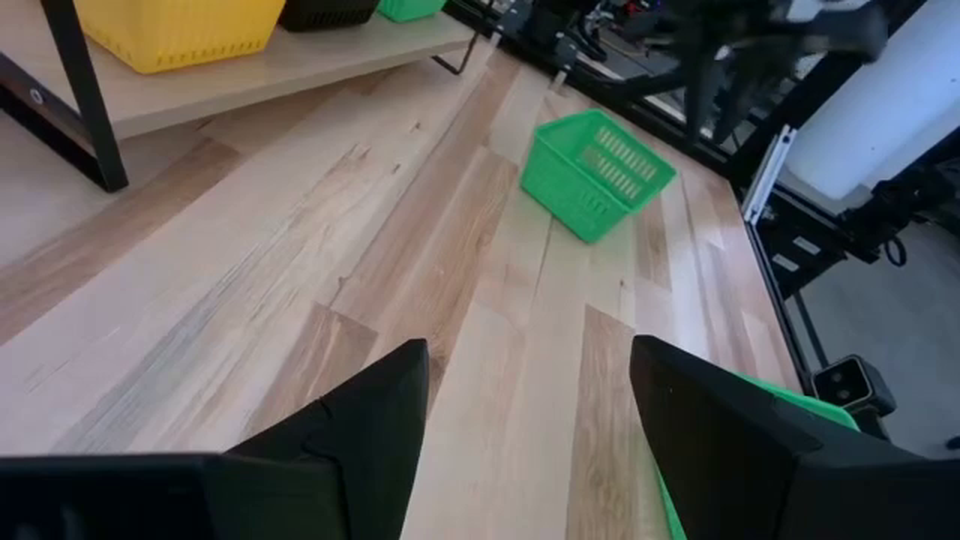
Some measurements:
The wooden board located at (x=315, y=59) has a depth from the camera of 14.0 inches.
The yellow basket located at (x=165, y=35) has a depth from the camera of 9.9 inches.
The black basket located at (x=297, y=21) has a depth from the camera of 14.0 inches.
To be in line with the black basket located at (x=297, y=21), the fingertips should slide 5.9 inches left.
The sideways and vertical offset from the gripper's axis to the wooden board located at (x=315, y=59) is 5.3 inches left and 3.3 inches up.
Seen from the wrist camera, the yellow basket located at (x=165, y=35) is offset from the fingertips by 7.0 inches left.
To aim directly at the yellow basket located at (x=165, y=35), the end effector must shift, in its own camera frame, up.
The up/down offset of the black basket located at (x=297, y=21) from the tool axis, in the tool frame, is 4.3 inches up.
